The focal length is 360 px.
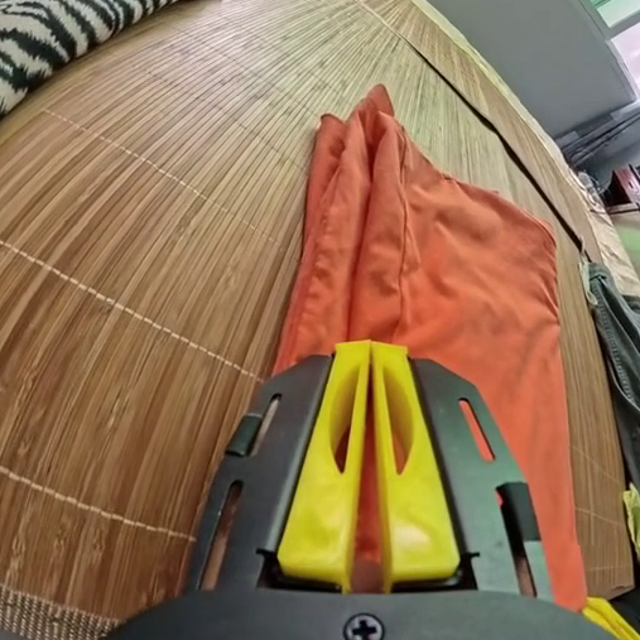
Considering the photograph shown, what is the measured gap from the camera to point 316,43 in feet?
1.047

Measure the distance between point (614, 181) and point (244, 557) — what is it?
245.9 cm

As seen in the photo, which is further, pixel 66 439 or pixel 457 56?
pixel 457 56

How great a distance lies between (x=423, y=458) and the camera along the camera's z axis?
3.05 inches

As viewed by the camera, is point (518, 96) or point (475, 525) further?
point (518, 96)

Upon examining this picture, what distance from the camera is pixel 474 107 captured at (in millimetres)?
598

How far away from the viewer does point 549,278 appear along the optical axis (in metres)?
0.366

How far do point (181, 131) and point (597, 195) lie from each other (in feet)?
7.016

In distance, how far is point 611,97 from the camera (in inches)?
60.47

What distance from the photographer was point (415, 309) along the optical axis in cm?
21.2

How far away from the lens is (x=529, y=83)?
5.459 feet

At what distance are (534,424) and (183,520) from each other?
0.265 metres

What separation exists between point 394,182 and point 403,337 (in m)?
0.101

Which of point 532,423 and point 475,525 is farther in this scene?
point 532,423

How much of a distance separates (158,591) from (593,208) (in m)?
1.934

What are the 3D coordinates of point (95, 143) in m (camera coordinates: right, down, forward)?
(-0.109, -0.086, 0.144)

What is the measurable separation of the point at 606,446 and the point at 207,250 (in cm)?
59.7

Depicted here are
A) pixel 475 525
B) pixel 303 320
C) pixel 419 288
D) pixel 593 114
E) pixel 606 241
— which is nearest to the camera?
pixel 475 525

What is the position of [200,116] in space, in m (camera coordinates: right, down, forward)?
(-0.072, -0.119, 0.188)

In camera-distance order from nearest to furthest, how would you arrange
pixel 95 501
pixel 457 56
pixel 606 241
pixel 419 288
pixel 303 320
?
pixel 95 501 < pixel 303 320 < pixel 419 288 < pixel 457 56 < pixel 606 241

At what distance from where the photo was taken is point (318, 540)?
0.062 m

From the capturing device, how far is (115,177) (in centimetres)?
14.4

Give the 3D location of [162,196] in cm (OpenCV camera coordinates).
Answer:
(-7.4, -5.8, 15.5)
